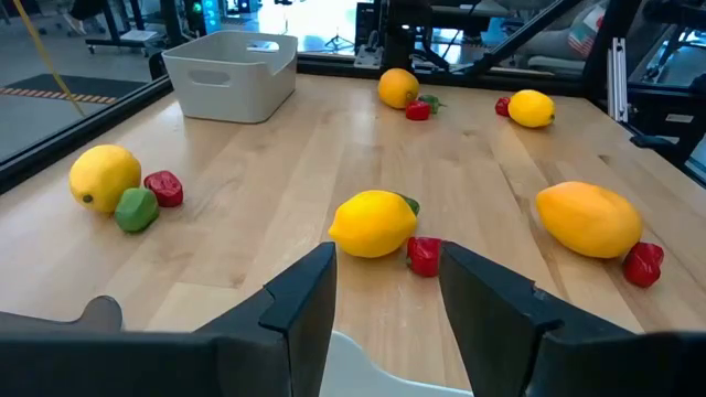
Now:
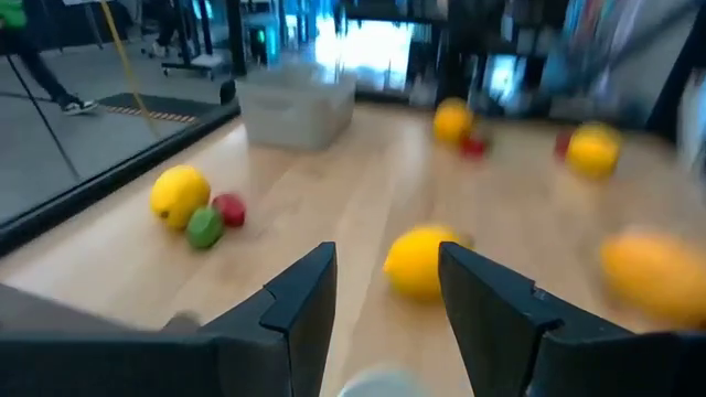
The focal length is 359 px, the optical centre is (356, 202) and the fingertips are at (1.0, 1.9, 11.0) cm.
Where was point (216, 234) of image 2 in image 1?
[150, 216]
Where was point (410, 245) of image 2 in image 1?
[358, 210]
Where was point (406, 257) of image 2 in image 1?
[353, 222]
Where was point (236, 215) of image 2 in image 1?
[172, 194]
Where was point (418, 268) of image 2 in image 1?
[367, 231]
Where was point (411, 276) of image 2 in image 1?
[359, 238]
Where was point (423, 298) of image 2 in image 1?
[369, 256]
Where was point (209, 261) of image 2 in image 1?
[143, 246]
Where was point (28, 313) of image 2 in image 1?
out of view
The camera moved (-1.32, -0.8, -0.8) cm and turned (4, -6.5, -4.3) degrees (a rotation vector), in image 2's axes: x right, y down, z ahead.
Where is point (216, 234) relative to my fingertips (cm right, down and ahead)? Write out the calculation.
Match in image 1: (150, 216)
Lens distortion: small, but the point shifts too little to triangulate reliably
Estimated depth: about 32.4 cm
Right of the camera = (x - centre x) * depth / focal length = (216 - 356) * 32.4 / 359 = -12.6 cm
Down from the camera = (y - centre y) * depth / focal length = (234 - 202) * 32.4 / 359 = 2.9 cm
Offset = (right, down, depth) - fingertips = (-12.6, 2.9, 32.4) - (1.0, 1.9, 11.0) = (-13.6, 1.0, 21.4) cm
Between the fingers? no
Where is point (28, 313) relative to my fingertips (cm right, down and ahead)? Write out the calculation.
Match in image 1: out of view, so can't triangulate
Estimated depth: about 18.6 cm
Right of the camera: about -17.2 cm
Down from the camera: about 5.8 cm
Offset = (right, down, depth) - fingertips = (-17.2, 5.8, 18.6) - (1.0, 1.9, 11.0) = (-18.2, 3.9, 7.6) cm
Between the fingers? no
